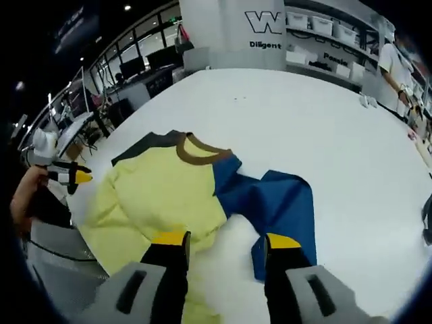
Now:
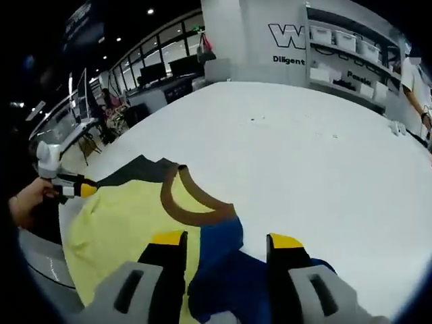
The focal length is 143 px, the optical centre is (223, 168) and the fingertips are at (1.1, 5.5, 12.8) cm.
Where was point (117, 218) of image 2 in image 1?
[142, 176]
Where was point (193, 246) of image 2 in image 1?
[208, 176]
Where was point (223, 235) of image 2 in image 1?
[227, 166]
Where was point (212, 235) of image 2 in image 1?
[220, 167]
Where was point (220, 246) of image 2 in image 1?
[226, 172]
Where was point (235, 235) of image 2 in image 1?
[235, 164]
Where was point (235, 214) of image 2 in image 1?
[233, 154]
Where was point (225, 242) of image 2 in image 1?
[229, 170]
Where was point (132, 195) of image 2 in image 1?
[151, 159]
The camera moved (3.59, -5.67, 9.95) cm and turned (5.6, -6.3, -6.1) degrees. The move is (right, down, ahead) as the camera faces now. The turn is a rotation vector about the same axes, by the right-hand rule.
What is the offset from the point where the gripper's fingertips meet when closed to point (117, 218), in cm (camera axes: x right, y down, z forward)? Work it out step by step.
Same point in image 1: (142, 176)
Lens distortion: too large to triangulate
Depth by eye ≈ 18.5 cm
Right of the camera ≈ -18.3 cm
Down from the camera ≈ 8.6 cm
Offset = (right, down, depth) − fingertips = (-18.3, 8.6, 18.5) − (1.1, 5.5, 12.8) = (-19.4, 3.1, 5.7) cm
Between the fingers? no
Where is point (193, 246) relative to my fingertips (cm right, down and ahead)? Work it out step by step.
Same point in image 1: (208, 176)
Lens distortion: too large to triangulate
Depth by eye ≈ 15.0 cm
Right of the camera ≈ -3.6 cm
Down from the camera ≈ 9.2 cm
Offset = (right, down, depth) − fingertips = (-3.6, 9.2, 15.0) − (1.1, 5.5, 12.8) = (-4.7, 3.7, 2.2) cm
Between the fingers? no
